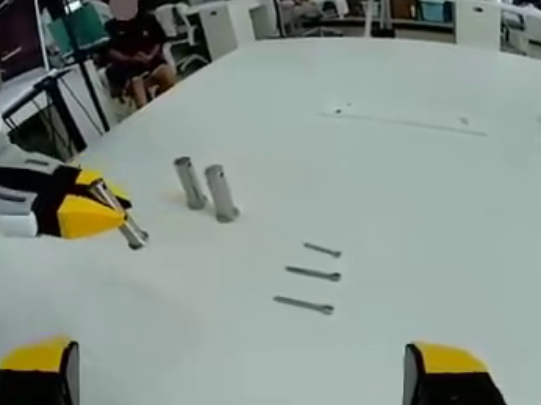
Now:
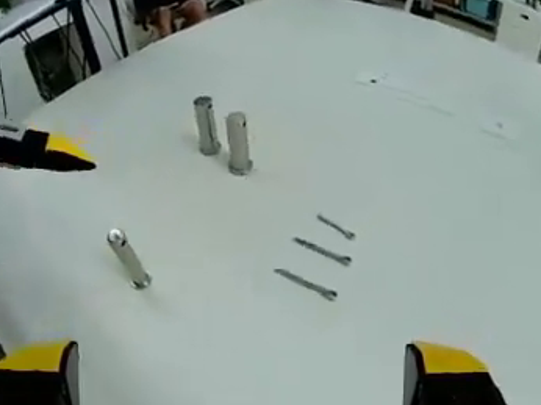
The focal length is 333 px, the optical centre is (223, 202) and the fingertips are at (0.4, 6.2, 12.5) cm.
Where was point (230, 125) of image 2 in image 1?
[210, 178]
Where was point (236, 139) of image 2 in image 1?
[218, 190]
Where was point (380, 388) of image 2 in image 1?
[378, 389]
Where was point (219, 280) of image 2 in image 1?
[223, 316]
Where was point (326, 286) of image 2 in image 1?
[320, 303]
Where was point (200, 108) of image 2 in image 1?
[181, 168]
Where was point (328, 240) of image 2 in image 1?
[317, 262]
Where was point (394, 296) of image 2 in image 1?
[387, 299]
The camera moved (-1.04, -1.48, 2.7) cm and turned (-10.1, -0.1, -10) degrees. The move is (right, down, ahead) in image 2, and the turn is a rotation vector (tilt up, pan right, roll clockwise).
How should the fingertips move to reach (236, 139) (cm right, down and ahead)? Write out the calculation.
Same point in image 1: (218, 190)
Lens distortion: too large to triangulate
Estimated depth: about 31.9 cm
Right of the camera = (x - centre x) * depth / focal length = (236 - 223) * 31.9 / 333 = 1.2 cm
Down from the camera = (y - centre y) * depth / focal length = (139 - 202) * 31.9 / 333 = -6.0 cm
From the fingertips = (right, down, depth) - fingertips = (1.2, -6.0, 31.9) - (0.4, 6.2, 12.5) = (0.8, -12.2, 19.4) cm
Would the fingertips close on that exact spot? no
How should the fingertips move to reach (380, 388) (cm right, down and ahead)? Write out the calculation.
Same point in image 1: (378, 389)
Lens distortion: too large to triangulate
Estimated depth: about 18.6 cm
Right of the camera: about 10.9 cm
Down from the camera: about 13.0 cm
From the fingertips = (right, down, depth) - fingertips = (10.9, 13.0, 18.6) - (0.4, 6.2, 12.5) = (10.5, 6.8, 6.1) cm
Would the fingertips close on that exact spot? no
